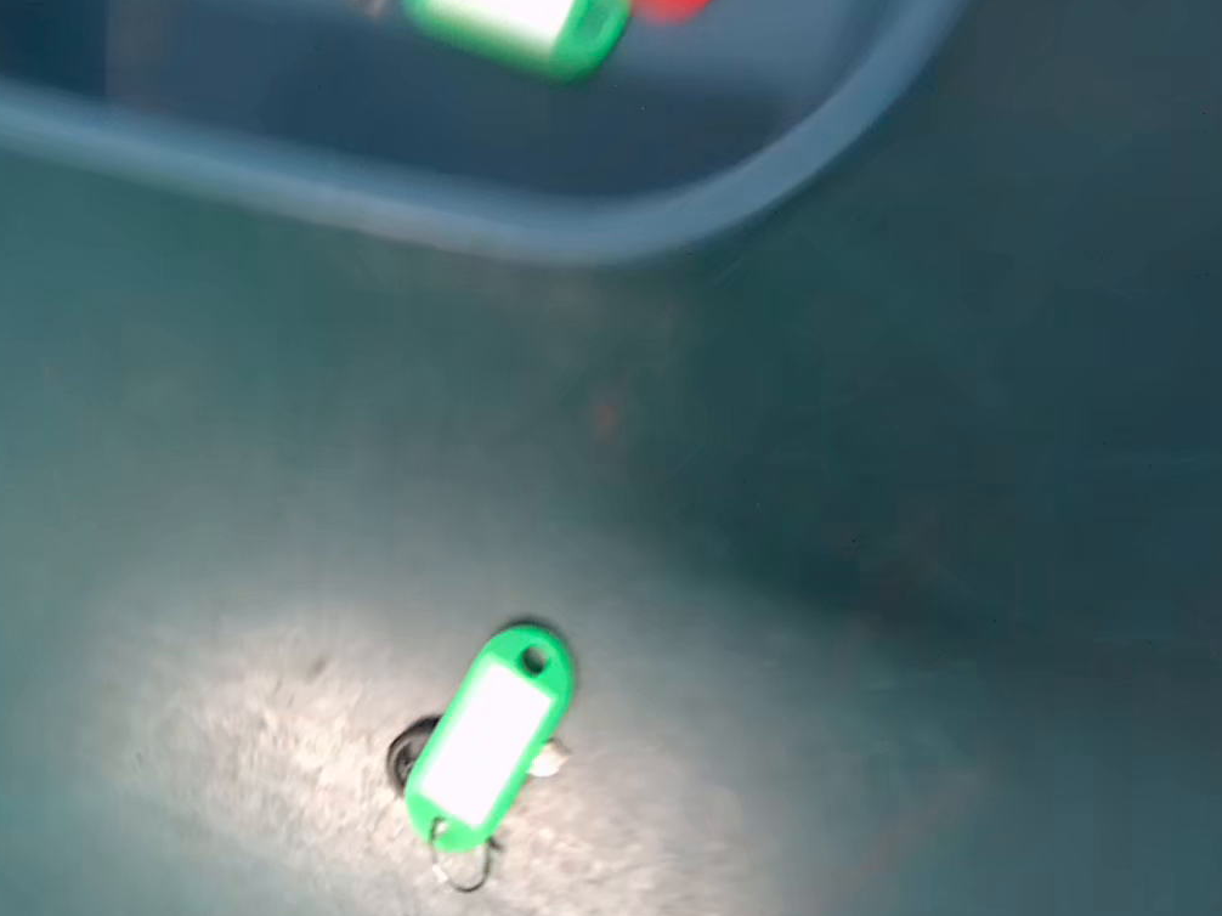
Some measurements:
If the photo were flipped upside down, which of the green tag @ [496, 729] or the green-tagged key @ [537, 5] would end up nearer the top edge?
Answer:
The green tag
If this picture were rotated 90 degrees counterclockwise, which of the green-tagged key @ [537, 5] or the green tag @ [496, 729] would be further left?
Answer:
The green-tagged key
